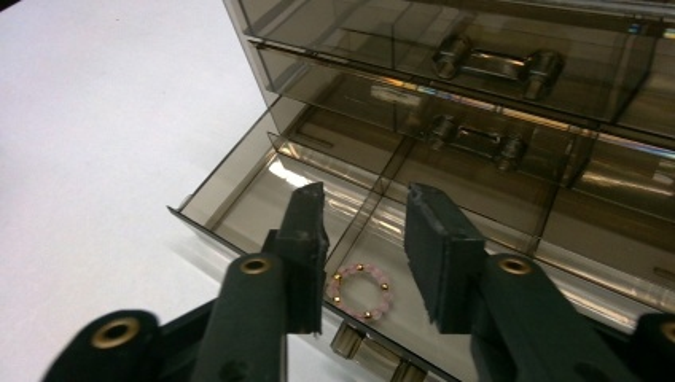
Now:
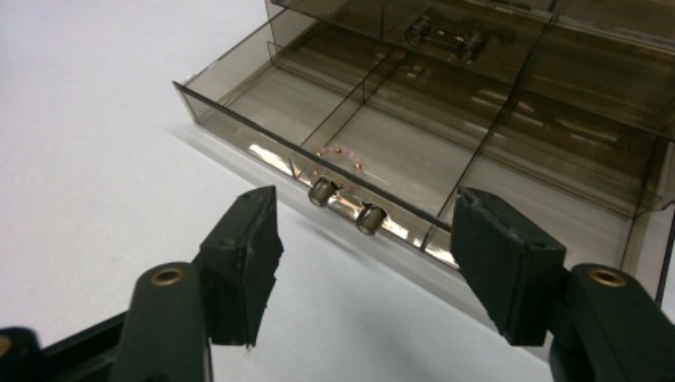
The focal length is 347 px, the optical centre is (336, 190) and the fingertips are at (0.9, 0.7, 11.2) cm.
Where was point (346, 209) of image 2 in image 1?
[378, 363]
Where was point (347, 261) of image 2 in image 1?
out of view
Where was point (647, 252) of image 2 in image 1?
out of view
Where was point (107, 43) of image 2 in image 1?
[104, 139]
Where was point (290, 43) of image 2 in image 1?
[293, 122]
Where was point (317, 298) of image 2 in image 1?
out of view
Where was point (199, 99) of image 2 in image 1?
[193, 224]
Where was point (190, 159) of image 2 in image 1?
[197, 285]
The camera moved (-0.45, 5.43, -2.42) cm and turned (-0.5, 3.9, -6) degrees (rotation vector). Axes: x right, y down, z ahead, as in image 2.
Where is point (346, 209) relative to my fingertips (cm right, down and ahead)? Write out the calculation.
Match in image 1: (378, 363)
Lens distortion: small
Without the rotation = (378, 363) rotated by (0.5, -3.9, 6) degrees = (336, 361)
Parallax in y = 361 - 209 = 152 px
Pixels from centre = 361 - 190 = 171 px
Depth = (focal length * move down - pixels from centre * move ahead) / parallax = (347 * 5.43 - 171 * (-2.42)) / 152 = (1884.21 - (-413.82)) / 152 = 2298.03 / 152 = 15.1 cm
Right of the camera = (x - centre x) * depth / focal length = (346 - 336) * 15.1 / 347 = 0.4 cm
Down from the camera = (y - centre y) * depth / focal length = (209 - 190) * 15.1 / 347 = 0.8 cm
Offset = (right, down, depth) - fingertips = (0.4, 0.8, 15.1) - (0.9, 0.7, 11.2) = (-0.5, 0.1, 3.9) cm
Is that point where the fingertips would close? no
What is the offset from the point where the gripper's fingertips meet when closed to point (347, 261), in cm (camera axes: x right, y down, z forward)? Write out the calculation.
Match in image 1: out of view, so can't triangulate
Depth by eye: about 15.3 cm
Right of the camera = (x - centre x) * depth / focal length = (347 - 336) * 15.3 / 347 = 0.5 cm
Down from the camera = (y - centre y) * depth / focal length = (261 - 190) * 15.3 / 347 = 3.1 cm
Offset = (right, down, depth) - fingertips = (0.5, 3.1, 15.3) - (0.9, 0.7, 11.2) = (-0.4, 2.4, 4.1) cm
Is that point where the fingertips would close? no
